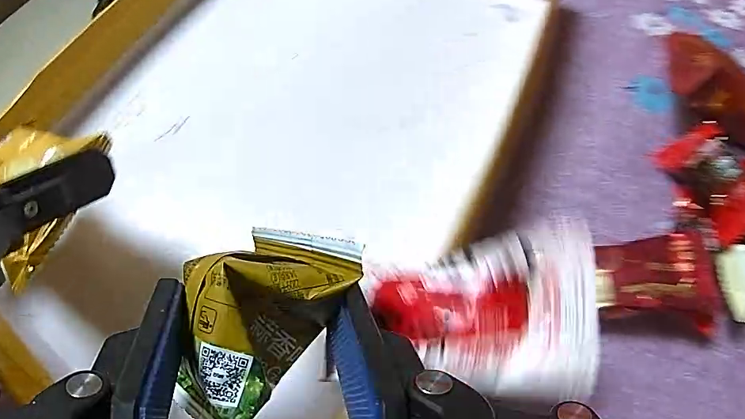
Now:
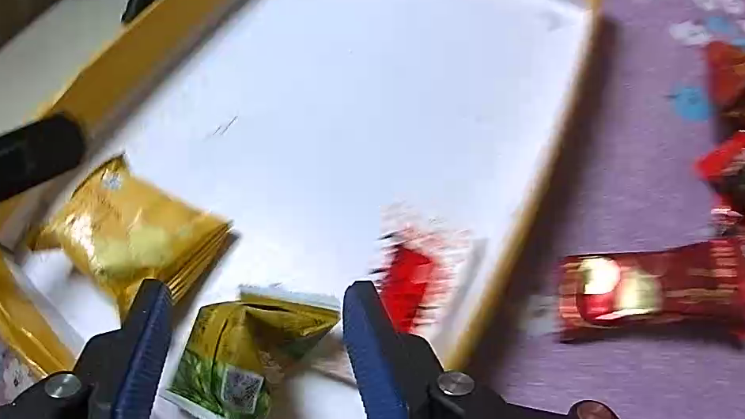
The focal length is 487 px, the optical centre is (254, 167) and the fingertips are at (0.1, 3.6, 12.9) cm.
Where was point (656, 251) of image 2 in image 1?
[611, 245]
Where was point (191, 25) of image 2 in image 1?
[148, 24]
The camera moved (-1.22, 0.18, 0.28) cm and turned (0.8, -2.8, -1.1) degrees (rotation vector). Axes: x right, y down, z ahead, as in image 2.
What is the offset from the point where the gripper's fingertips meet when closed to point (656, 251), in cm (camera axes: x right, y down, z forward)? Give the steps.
In image 1: (611, 245)
Lens distortion: too large to triangulate
Depth by eye ≈ 13.4 cm
Right of the camera ≈ 15.1 cm
Down from the camera ≈ 3.2 cm
Offset = (right, down, depth) - fingertips = (15.1, 3.2, 13.4) - (0.1, 3.6, 12.9) = (15.0, -0.4, 0.5) cm
Between the fingers? no
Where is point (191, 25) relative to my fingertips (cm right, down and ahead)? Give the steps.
In image 1: (148, 24)
Lens distortion: too large to triangulate
Depth by eye ≈ 30.2 cm
Right of the camera ≈ -4.0 cm
Down from the camera ≈ -9.1 cm
Offset = (right, down, depth) - fingertips = (-4.0, -9.1, 30.2) - (0.1, 3.6, 12.9) = (-4.1, -12.7, 17.3) cm
Between the fingers? no
